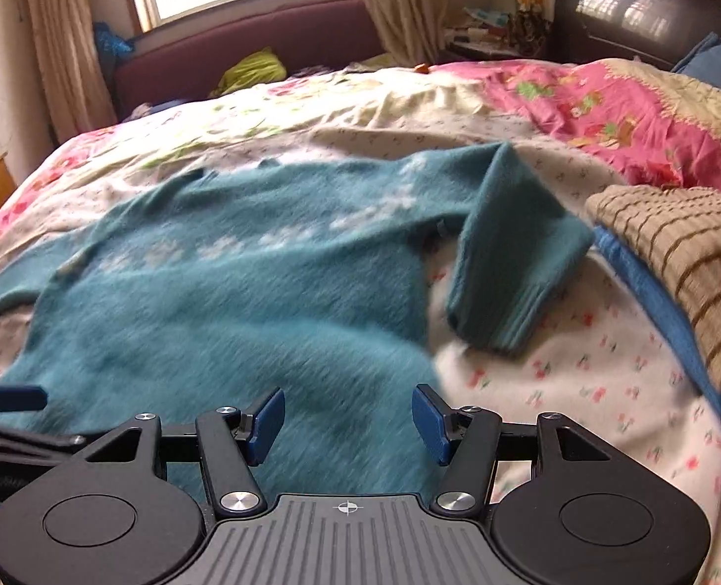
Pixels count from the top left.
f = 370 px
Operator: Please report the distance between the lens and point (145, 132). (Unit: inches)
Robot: Point (145, 132) sits about 35.4 in away.
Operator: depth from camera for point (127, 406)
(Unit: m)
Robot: Estimated at 0.200 m.
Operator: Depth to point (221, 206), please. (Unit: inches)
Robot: 14.8 in from the camera.
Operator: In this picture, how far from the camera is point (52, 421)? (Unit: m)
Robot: Around 0.187 m.
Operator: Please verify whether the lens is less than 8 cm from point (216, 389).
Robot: no
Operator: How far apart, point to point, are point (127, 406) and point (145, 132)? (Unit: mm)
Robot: roughly 1020 mm
